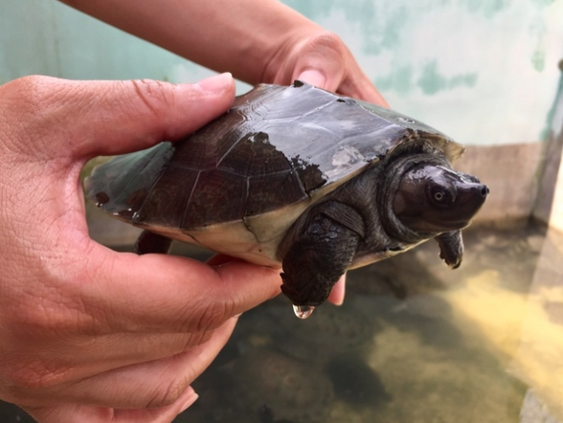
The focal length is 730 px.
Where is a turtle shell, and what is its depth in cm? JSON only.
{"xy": [253, 167], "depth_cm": 29.7}
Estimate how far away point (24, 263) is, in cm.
26.8
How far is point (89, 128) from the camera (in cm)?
28.5
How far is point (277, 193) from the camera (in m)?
0.29
